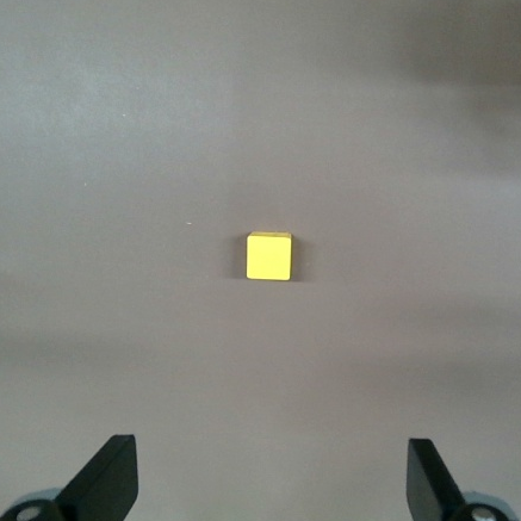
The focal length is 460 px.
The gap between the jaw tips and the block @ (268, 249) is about 375 mm.
